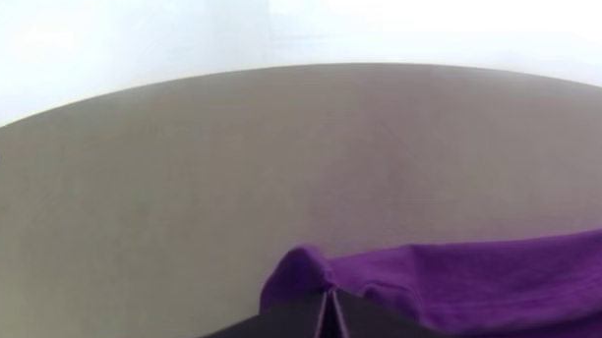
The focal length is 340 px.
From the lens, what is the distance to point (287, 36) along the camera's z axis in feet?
0.694

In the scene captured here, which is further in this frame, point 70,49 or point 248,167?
point 70,49

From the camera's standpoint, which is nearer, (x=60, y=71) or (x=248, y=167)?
(x=248, y=167)

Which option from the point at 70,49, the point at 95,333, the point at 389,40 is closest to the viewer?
the point at 95,333

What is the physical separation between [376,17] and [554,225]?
178 millimetres

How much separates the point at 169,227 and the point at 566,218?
0.764 feet

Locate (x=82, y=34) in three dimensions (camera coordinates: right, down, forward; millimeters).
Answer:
(-254, -163, 312)

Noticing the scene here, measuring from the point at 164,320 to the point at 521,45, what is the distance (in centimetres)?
29.3

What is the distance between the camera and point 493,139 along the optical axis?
6.98 inches

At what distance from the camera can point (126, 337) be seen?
0.488 ft

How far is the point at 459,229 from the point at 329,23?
0.154 m

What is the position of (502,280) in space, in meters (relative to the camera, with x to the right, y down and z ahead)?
(0.101, 0.054, 0.143)

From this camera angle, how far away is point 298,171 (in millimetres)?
173

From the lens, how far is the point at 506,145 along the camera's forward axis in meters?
0.176

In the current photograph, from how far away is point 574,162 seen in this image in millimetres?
173

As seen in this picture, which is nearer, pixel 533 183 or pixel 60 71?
pixel 533 183

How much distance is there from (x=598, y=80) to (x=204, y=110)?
0.995ft

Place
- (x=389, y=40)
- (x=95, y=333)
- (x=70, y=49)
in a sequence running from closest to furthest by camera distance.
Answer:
(x=95, y=333) < (x=389, y=40) < (x=70, y=49)

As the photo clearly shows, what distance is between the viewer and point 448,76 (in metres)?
0.189

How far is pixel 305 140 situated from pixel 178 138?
71 millimetres

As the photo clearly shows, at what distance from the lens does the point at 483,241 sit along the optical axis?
160 millimetres

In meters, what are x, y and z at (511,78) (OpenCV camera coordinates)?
(0.139, -0.066, 0.191)

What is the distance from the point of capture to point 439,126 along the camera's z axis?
0.180 meters
